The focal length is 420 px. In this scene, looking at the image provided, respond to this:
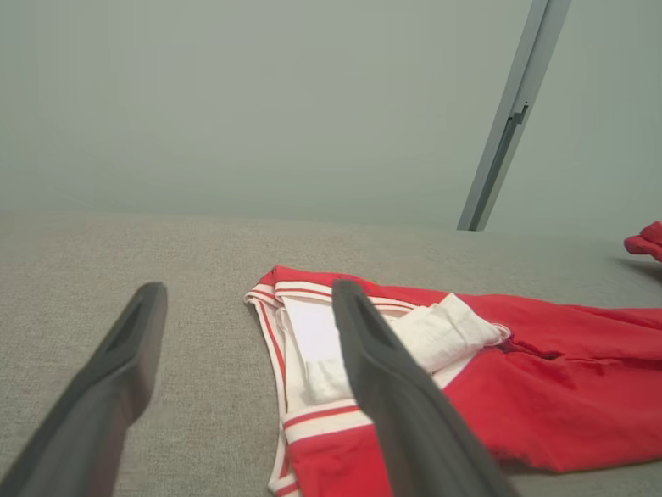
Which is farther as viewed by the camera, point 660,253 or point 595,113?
point 595,113

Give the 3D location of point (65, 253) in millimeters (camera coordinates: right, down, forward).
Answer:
(-246, 4, 352)

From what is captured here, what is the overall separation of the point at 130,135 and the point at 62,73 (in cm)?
14.6

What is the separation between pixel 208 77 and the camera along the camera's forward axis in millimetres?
696

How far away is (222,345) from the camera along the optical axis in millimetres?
278

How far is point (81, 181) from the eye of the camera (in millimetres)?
718

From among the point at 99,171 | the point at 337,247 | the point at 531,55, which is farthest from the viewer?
the point at 531,55

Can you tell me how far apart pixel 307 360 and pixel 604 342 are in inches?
9.18

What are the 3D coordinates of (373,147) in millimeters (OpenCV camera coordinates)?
(77, -192, 825)

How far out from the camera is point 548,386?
0.915 ft

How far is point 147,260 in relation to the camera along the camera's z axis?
363 millimetres

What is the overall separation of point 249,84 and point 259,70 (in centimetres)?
2.8

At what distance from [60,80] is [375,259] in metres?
0.612

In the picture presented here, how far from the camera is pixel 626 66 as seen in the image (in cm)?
86.8

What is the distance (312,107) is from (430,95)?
0.217m

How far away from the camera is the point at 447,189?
90.4 centimetres

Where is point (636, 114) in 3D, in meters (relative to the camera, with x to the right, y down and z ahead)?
(0.596, -0.264, 0.920)

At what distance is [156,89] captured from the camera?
0.683 m

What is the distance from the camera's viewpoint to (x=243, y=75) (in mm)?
710

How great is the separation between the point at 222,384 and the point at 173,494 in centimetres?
7.1

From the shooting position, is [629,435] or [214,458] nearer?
[214,458]

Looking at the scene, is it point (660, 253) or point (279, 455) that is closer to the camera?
point (279, 455)

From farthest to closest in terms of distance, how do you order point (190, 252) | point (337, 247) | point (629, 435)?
point (337, 247) → point (190, 252) → point (629, 435)
